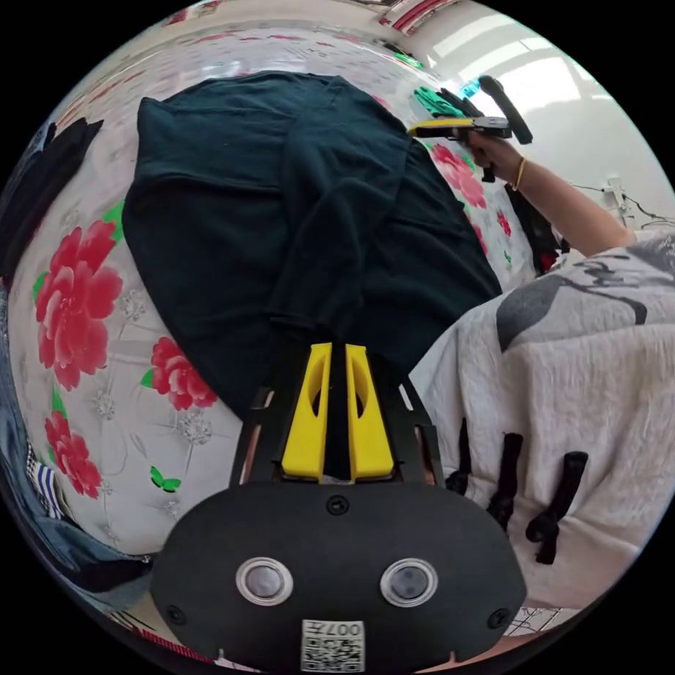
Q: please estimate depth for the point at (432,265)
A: 26.7 centimetres.
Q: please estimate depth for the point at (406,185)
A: 25.6 centimetres.
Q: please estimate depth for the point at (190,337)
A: 15.7 centimetres.
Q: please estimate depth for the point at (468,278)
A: 29.1 centimetres.
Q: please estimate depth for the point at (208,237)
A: 16.2 centimetres.
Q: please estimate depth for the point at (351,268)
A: 21.5 centimetres.
